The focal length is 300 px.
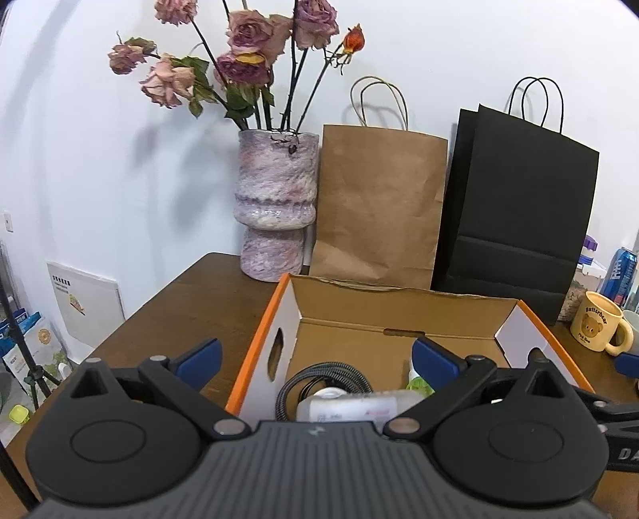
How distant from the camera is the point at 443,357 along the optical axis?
108mm

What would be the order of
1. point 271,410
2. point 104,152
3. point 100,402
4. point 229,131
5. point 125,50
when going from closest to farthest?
point 100,402 < point 271,410 < point 125,50 < point 229,131 < point 104,152

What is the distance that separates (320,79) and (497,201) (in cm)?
33.8

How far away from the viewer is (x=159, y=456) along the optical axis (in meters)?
0.044

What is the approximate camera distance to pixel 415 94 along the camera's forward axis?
1.412ft

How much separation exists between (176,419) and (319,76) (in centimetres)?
50.7

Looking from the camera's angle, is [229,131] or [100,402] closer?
[100,402]

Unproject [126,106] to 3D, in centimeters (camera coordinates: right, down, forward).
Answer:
(-44.3, -37.0, 51.1)

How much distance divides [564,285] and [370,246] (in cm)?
36.5

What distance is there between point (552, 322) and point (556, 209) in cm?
20.9

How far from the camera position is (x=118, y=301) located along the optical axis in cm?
72.8

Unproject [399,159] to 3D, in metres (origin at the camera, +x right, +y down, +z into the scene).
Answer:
(0.126, -0.166, 0.430)

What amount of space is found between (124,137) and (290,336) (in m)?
0.605

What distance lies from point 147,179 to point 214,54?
1.018 feet

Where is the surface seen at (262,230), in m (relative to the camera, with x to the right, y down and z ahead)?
(-0.085, -0.056, 0.455)

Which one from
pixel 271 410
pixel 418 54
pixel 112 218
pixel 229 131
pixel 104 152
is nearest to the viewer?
pixel 271 410

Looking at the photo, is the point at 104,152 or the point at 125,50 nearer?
the point at 125,50

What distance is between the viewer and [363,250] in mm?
482

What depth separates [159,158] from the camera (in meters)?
0.552

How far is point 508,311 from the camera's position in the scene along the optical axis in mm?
358

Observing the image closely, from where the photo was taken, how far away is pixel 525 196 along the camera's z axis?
0.363 metres

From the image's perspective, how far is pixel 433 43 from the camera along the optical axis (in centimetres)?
38.3

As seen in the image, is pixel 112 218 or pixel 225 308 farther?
pixel 112 218
